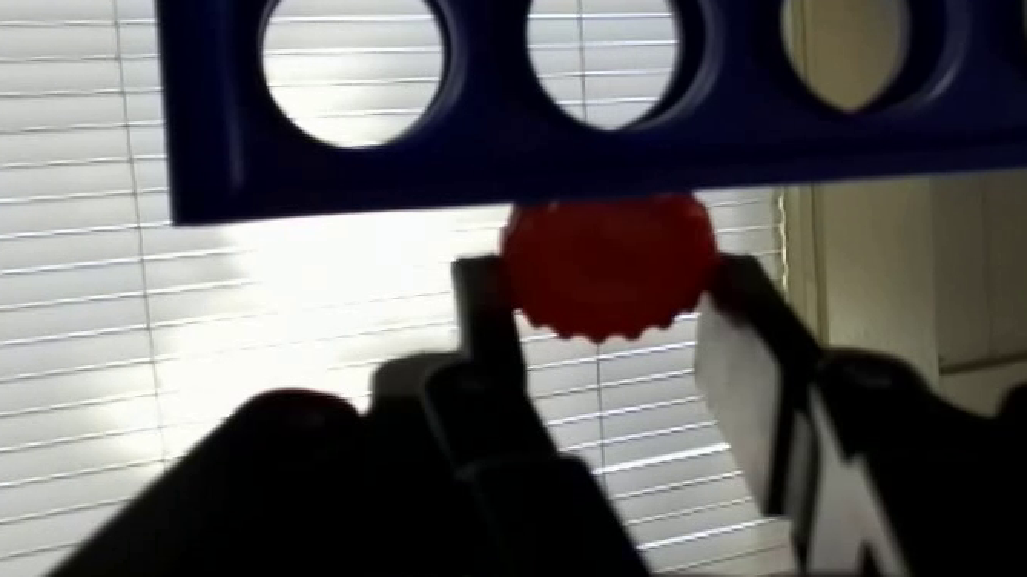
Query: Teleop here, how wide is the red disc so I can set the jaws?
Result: I'd put it at 19 mm.
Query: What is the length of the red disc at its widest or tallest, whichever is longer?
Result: That's around 30 mm.
